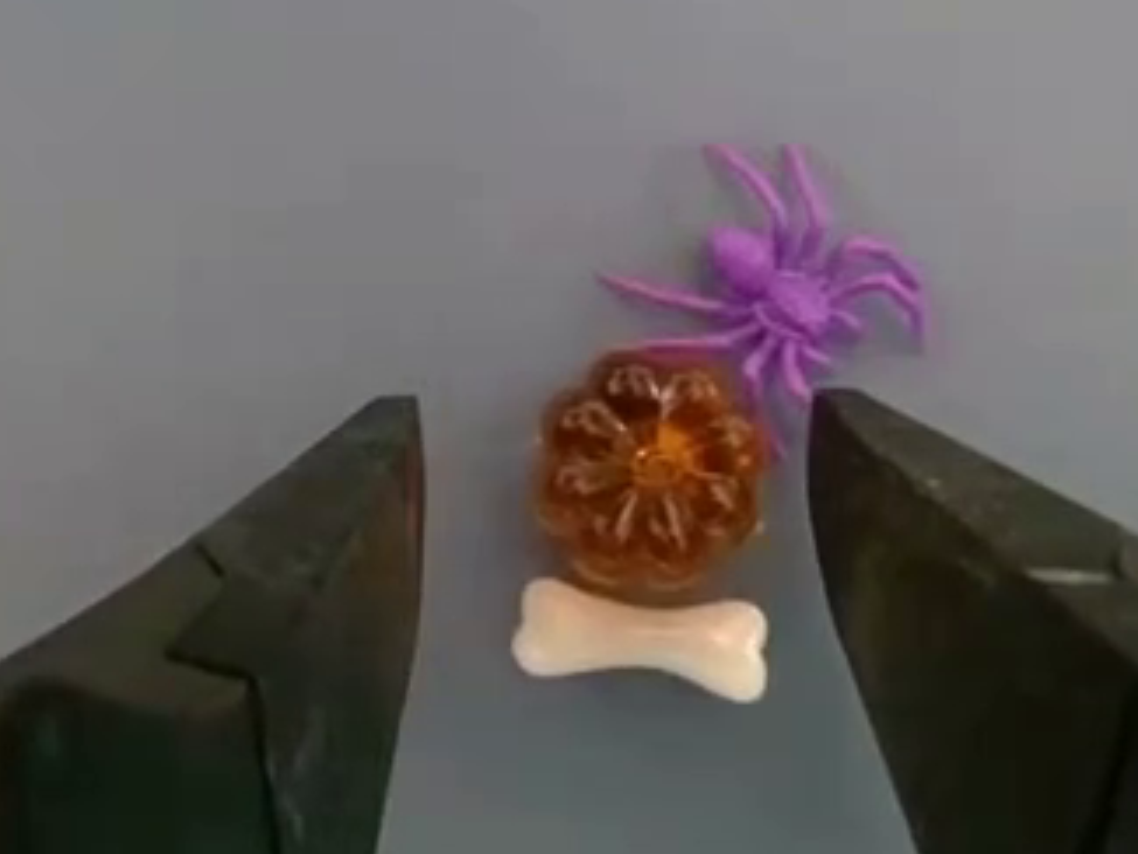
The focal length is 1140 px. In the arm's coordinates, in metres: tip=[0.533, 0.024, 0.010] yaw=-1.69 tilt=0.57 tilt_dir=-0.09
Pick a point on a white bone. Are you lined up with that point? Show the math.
White bone: pixel (586, 635)
Where the gripper would land: (617, 458)
Offset right in the image ≈ -0.003 m
Offset up in the image ≈ -0.017 m
Image right, in the arm's axes = (cos(yaw), sin(yaw)) = (cos(-1.69), sin(-1.69)) = (-0.119, -0.993)
Image up, in the arm's axes = (-sin(yaw), cos(yaw)) = (0.993, -0.119)
Move = offset right × image right + offset up × image up = -0.003 × (-0.119, -0.993) + (-0.017) × (0.993, -0.119) = (-0.017, 0.005) m
New position = tip + move = (0.533, 0.024) + (-0.017, 0.005) = (0.516, 0.029) m
Distance to move = √((-0.017)² + 0.005²) = 0.018 m
Lined up (within 0.02 m)? 0.018 < 0.02, so yes
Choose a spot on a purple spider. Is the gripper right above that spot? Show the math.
Purple spider: pixel (786, 274)
Where the gripper would land: (617, 458)
Offset right in the image ≈ 0.019 m
Offset up in the image ≈ 0.018 m
Image right, in the arm's axes = (cos(yaw), sin(yaw)) = (cos(-1.69), sin(-1.69)) = (-0.119, -0.993)
Image up, in the arm's axes = (-sin(yaw), cos(yaw)) = (0.993, -0.119)
Move = offset right × image right + offset up × image up = 0.019 × (-0.119, -0.993) + 0.018 × (0.993, -0.119) = (0.016, -0.021) m
New position = tip + move = (0.533, 0.024) + (0.016, -0.021) = (0.549, 0.003) m
Distance to move = √(0.016² + (-0.021)²) = 0.026 m
Lined up (within 0.02 m)? 0.026 ≥ 0.02, so no
